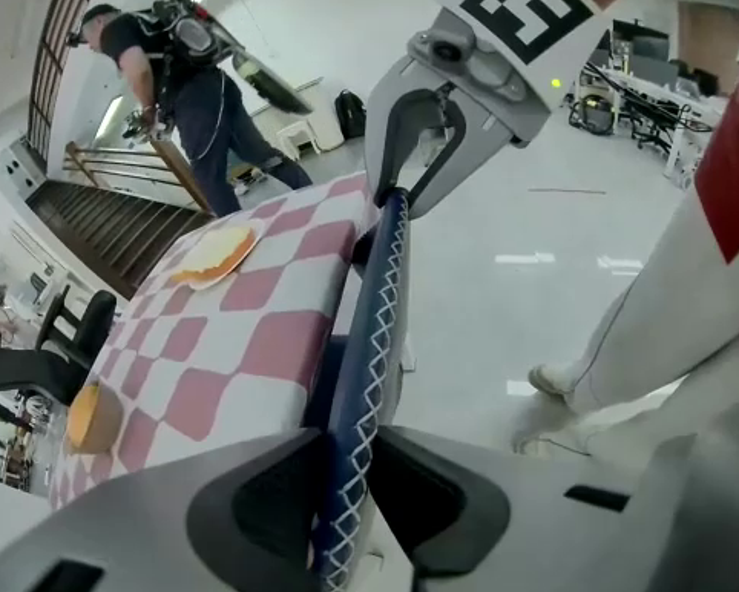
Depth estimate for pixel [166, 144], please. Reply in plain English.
It's roughly 1.714 metres from the lens.
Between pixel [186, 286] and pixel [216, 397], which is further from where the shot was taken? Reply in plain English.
I think pixel [186, 286].
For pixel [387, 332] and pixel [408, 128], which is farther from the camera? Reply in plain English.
Pixel [408, 128] lies farther out.
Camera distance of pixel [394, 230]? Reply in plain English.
It's roughly 0.152 metres from the lens.
